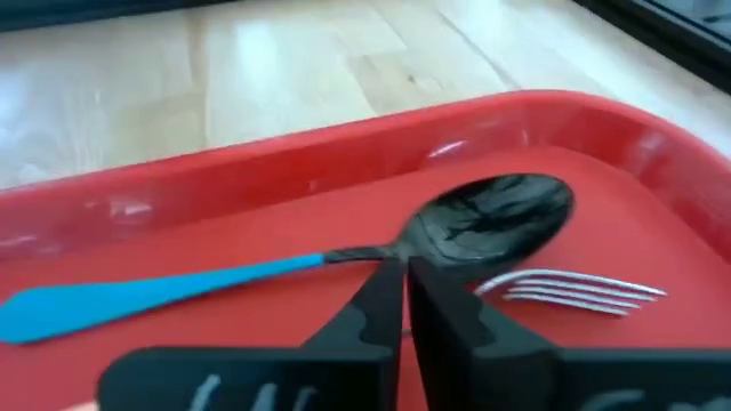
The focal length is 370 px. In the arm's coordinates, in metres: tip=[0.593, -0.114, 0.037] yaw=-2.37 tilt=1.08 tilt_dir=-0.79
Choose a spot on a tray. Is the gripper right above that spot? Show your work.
Tray: at (286, 182)
Going straight down, the gripper lands at: (397, 313)
Error right in the picture ≈ -0.045 m
Error up in the picture ≈ 0.055 m
Picture right, in the arm's axes = (cos(yaw), sin(yaw)) = (cos(-2.37), sin(-2.37)) = (-0.717, -0.697)
Picture up, in the arm's axes = (-sin(yaw), cos(yaw)) = (0.697, -0.717)
Move = error right × picture right + error up × picture up = -0.045 × (-0.717, -0.697) + 0.055 × (0.697, -0.717) = (0.071, -0.008) m
New position = tip + move = (0.593, -0.114) + (0.071, -0.008) = (0.664, -0.122) m
Distance to move = √(0.071² + (-0.008)²) = 0.071 m
Lined up (within 0.02 m)? 0.071 ≥ 0.02, so no
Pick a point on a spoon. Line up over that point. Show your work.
Spoon: at (342, 257)
Going straight down, the gripper lands at: (397, 313)
Error right in the picture ≈ -0.020 m
Error up in the picture ≈ 0.020 m
Picture right, in the arm's axes = (cos(yaw), sin(yaw)) = (cos(-2.37), sin(-2.37)) = (-0.717, -0.697)
Picture up, in the arm's axes = (-sin(yaw), cos(yaw)) = (0.697, -0.717)
Move = error right × picture right + error up × picture up = -0.020 × (-0.717, -0.697) + 0.020 × (0.697, -0.717) = (0.028, 0.000) m
New position = tip + move = (0.593, -0.114) + (0.028, 0.000) = (0.621, -0.114) m
Distance to move = √(0.028² + 0.000²) = 0.028 m
Lined up already (within 0.02 m)? 0.028 ≥ 0.02, so no
